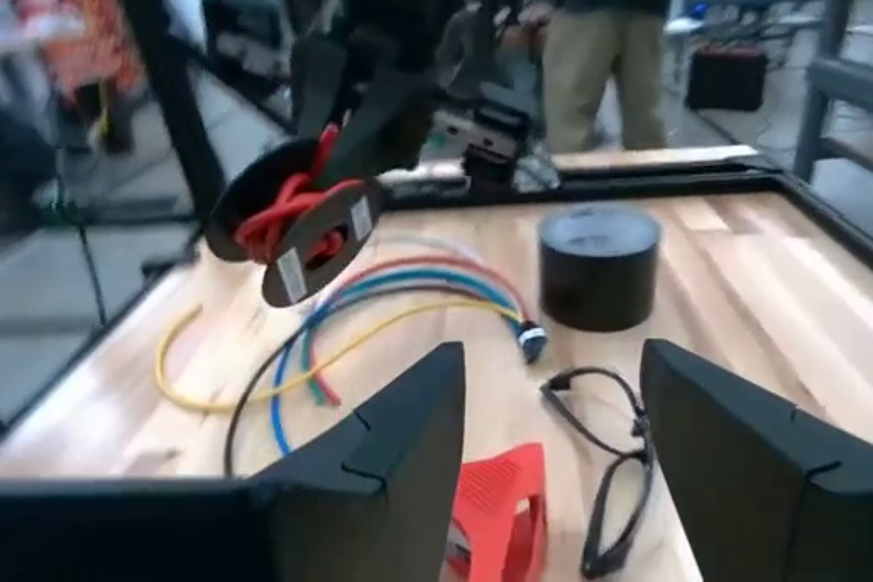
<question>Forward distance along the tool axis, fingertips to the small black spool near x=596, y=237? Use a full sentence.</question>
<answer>To be level with the small black spool near x=596, y=237, the gripper must still advance 34.3 cm.</answer>
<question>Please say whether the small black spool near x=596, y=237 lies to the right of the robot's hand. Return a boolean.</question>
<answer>true</answer>
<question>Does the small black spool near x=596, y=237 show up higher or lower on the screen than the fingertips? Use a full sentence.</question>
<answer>The small black spool near x=596, y=237 is higher in the image.</answer>
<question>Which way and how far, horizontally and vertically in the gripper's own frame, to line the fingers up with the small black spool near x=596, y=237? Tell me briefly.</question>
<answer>Move 7.0 cm to the right and 7.8 cm down.</answer>
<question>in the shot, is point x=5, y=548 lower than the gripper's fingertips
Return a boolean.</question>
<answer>True.</answer>
